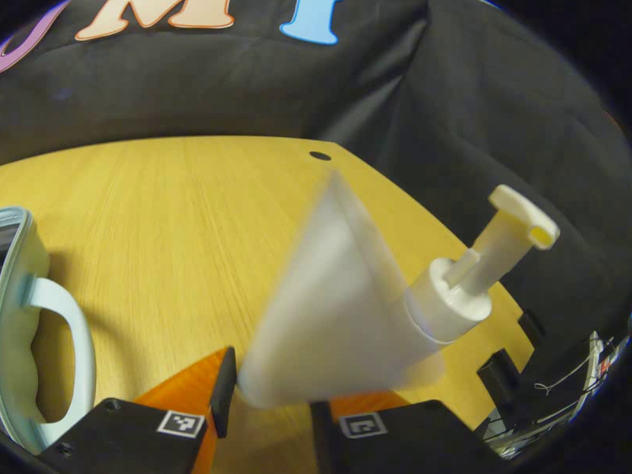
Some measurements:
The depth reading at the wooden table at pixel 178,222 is 10.1 inches.
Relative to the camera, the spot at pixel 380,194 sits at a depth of 18.7 inches.
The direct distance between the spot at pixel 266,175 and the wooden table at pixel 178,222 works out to 7.5 inches.
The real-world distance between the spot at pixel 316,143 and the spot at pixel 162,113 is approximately 15.6 inches.
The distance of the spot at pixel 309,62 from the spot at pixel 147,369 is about 28.0 inches.
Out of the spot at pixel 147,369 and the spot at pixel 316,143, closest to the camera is the spot at pixel 147,369.
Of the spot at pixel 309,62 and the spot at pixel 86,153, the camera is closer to the spot at pixel 86,153.
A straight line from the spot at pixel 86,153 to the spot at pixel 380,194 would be 23.8 inches long.
